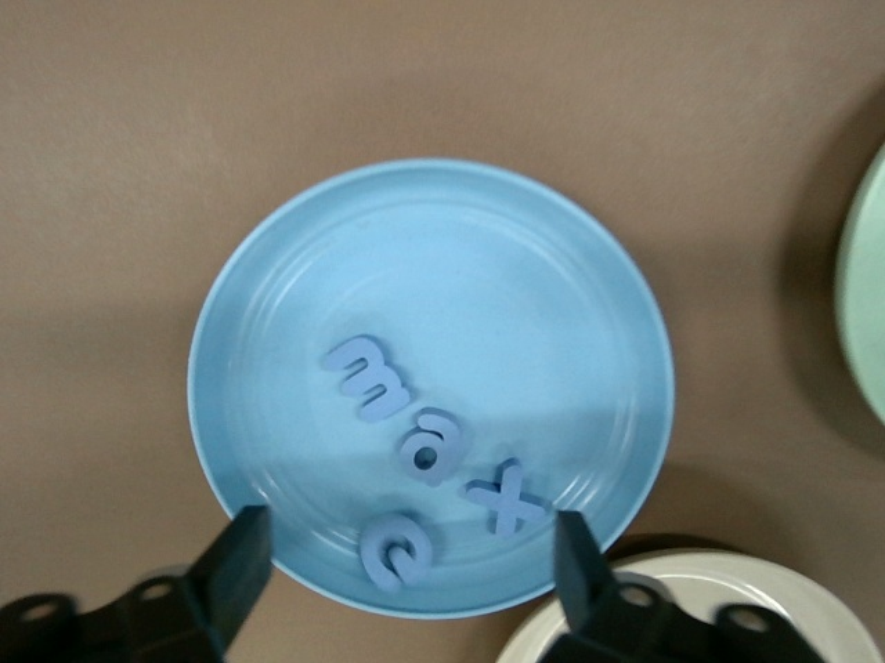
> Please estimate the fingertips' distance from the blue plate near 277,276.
0.118 metres
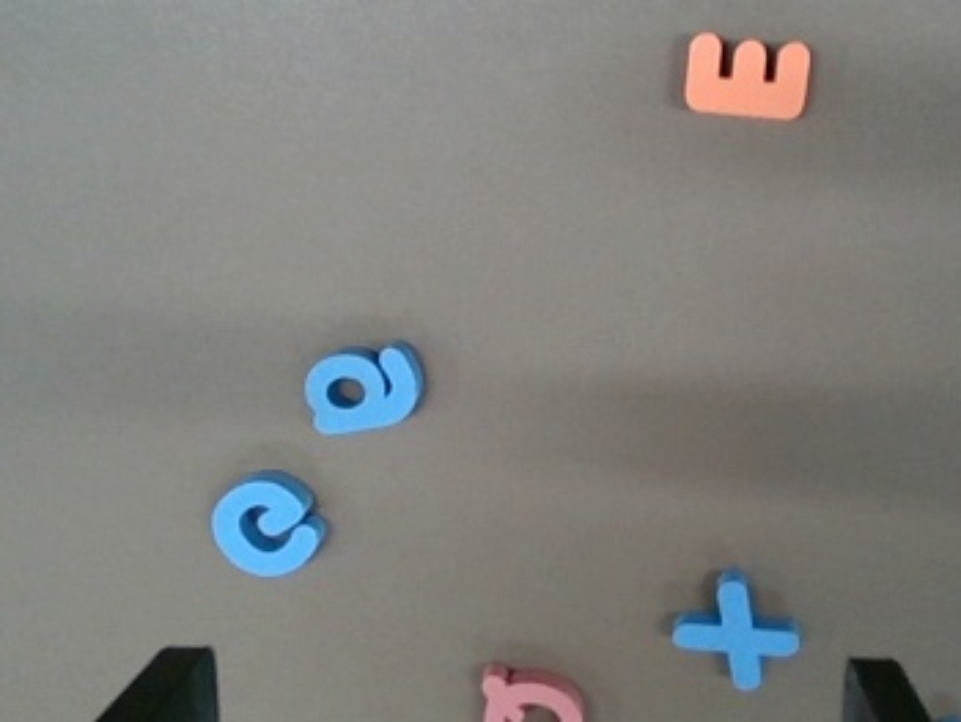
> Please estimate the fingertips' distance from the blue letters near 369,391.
0.162 metres
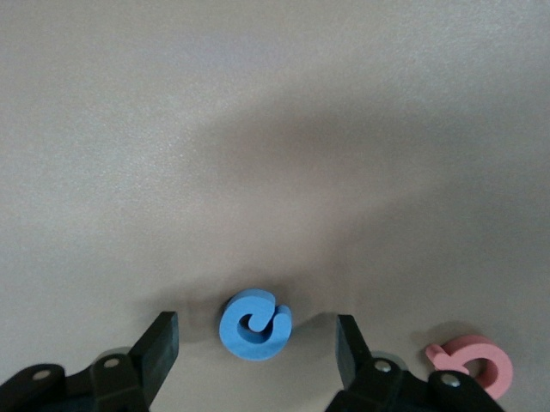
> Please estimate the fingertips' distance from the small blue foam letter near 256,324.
0.018 metres
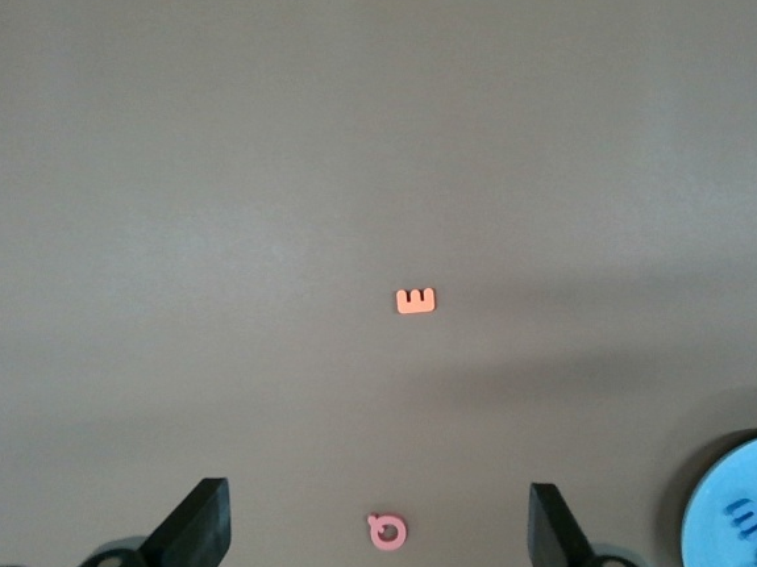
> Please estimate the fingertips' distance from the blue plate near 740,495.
0.443 metres
